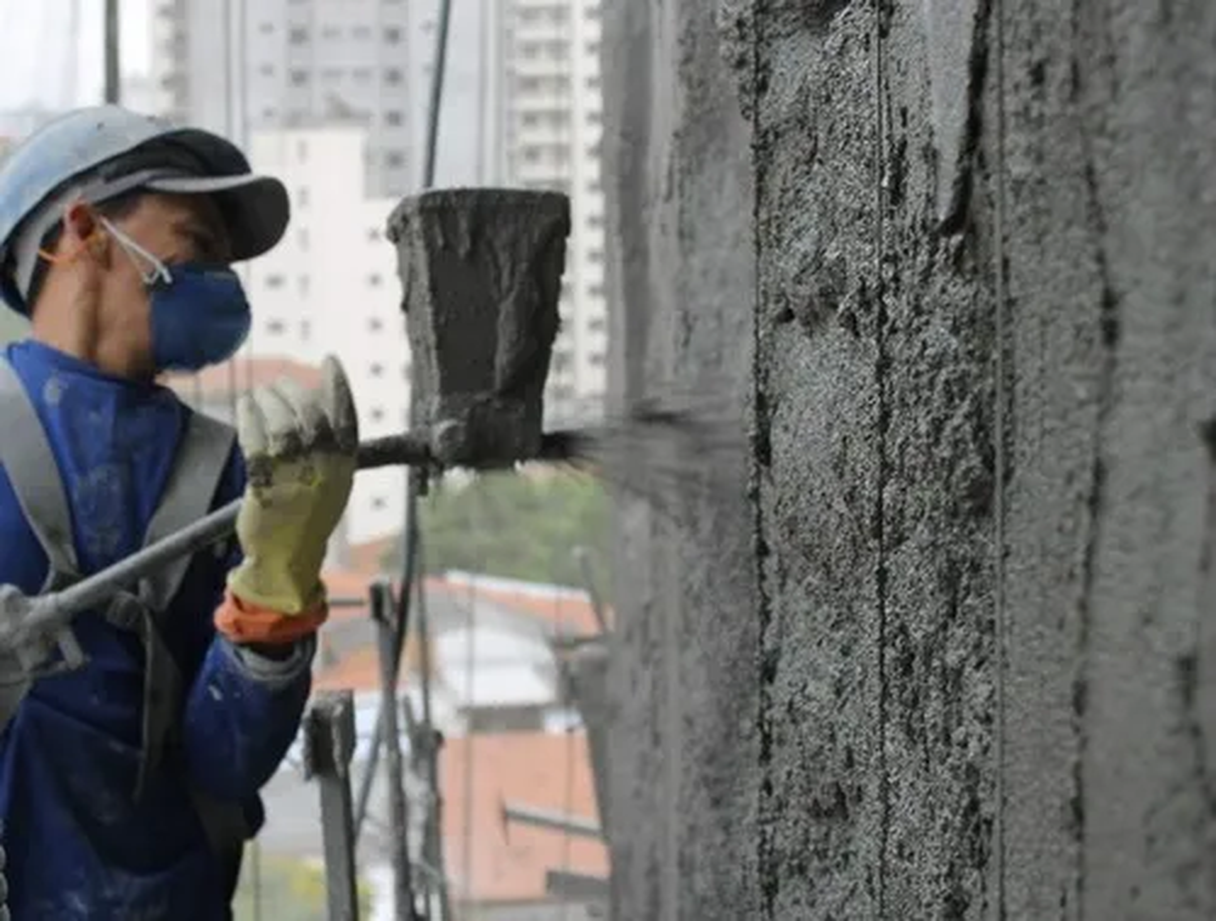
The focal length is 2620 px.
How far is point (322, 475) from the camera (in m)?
2.009
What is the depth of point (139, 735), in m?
2.205
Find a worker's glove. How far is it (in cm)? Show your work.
Position in the image: (293, 489)
Edge pixels: (273, 611), (327, 358)
Apparent size = sqrt((327 - 273)^2 + (611 - 358)^2) = 259 px
Actual size ≈ 19.8 cm
Distance = focal length * actual size / apparent size = 2620 * 19.8 / 259 = 200.3 cm
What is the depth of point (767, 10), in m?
1.828
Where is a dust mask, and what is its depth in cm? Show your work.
Position in the image: (190, 309)
Edge pixels: (103, 219), (229, 356)
Apparent size = sqrt((229 - 103)^2 + (356 - 219)^2) = 186 px
Actual size ≈ 15.9 cm
Distance = focal length * actual size / apparent size = 2620 * 15.9 / 186 = 224.0 cm
